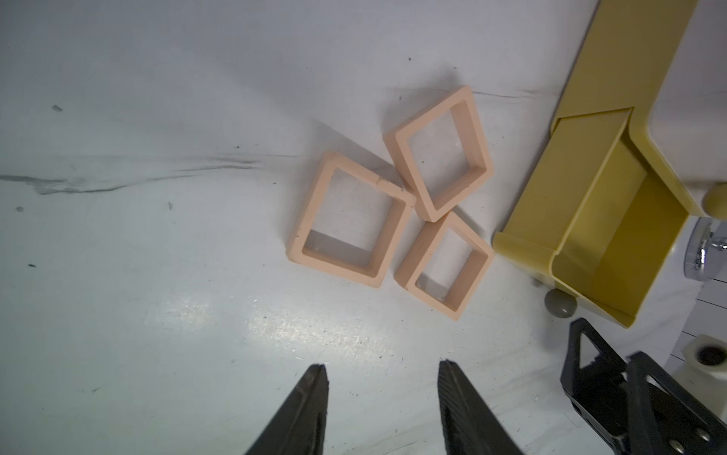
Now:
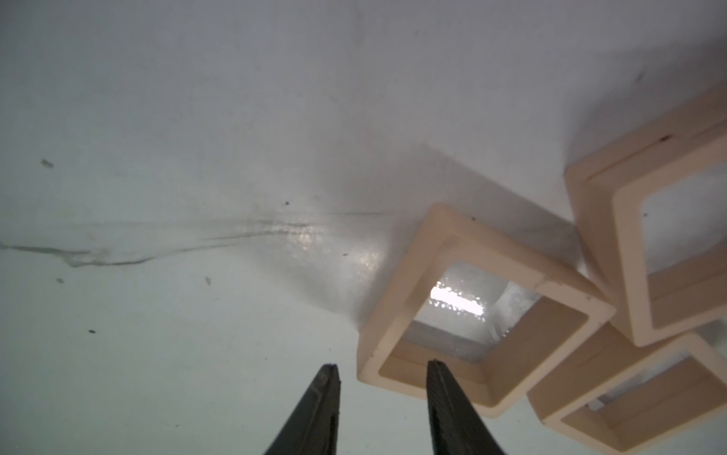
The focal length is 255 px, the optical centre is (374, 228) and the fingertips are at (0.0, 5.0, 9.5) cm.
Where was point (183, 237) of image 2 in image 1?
[156, 168]
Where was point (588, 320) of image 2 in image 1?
[406, 205]
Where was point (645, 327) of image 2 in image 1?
[430, 208]
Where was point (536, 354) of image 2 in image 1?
[389, 235]
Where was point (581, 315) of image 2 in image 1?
[402, 203]
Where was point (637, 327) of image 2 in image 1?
[427, 208]
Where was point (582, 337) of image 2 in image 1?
[406, 217]
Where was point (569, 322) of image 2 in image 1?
[400, 211]
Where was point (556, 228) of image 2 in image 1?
[387, 167]
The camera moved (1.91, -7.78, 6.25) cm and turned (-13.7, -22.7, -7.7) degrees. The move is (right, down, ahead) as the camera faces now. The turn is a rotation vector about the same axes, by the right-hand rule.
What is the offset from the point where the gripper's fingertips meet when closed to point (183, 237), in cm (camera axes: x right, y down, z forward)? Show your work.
Match in image 1: (156, 168)
Lens distortion: small
Without the rotation = (156, 168) rotated by (13.7, 22.7, 7.7) degrees = (293, 99)
Shift in y = 99 - 237 = -138 px
Pixels from centre = 99 - 228 = -129 px
Depth = (focal length * move down - pixels from centre * move ahead) / shift = (255 * (-7.78) - (-129) * 6.25) / (-138) = (-1983.9 - (-806.25)) / (-138) = -1177.65 / (-138) = 8.5 cm
Right of the camera = (x - centre x) * depth / focal length = (183 - 374) * 8.5 / 255 = -6.4 cm
Down from the camera = (y - centre y) * depth / focal length = (237 - 228) * 8.5 / 255 = 0.3 cm
Offset = (right, down, depth) - fingertips = (-6.4, 0.3, 8.5) - (0.0, 5.0, 9.5) = (-6.4, -4.7, -1.0) cm
Would closing now pinch that exact spot? no
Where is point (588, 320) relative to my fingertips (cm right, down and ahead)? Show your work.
Match in image 1: (406, 205)
Lens distortion: small
Without the rotation = (406, 205) rotated by (13.7, 22.7, 7.7) degrees = (534, 145)
Shift in y = 145 - 320 = -175 px
Pixels from centre = 145 - 228 = -83 px
Depth = (focal length * move down - pixels from centre * move ahead) / shift = (255 * (-7.78) - (-83) * 6.25) / (-175) = (-1983.9 - (-518.75)) / (-175) = -1465.15 / (-175) = 8.4 cm
Right of the camera: about 7.1 cm
Down from the camera: about 2.8 cm
Offset = (right, down, depth) - fingertips = (7.1, 2.8, 8.4) - (0.0, 5.0, 9.5) = (7.1, -2.2, -1.1) cm
Would closing now pinch that exact spot? no
